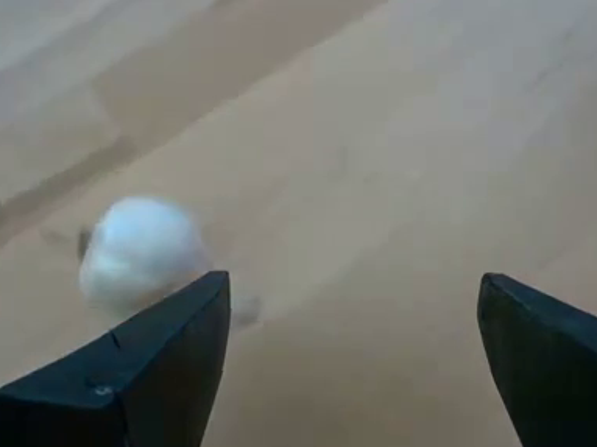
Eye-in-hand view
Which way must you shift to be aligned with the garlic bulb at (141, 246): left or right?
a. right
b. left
b.
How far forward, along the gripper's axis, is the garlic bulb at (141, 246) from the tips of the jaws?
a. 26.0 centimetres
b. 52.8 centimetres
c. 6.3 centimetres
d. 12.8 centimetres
c.
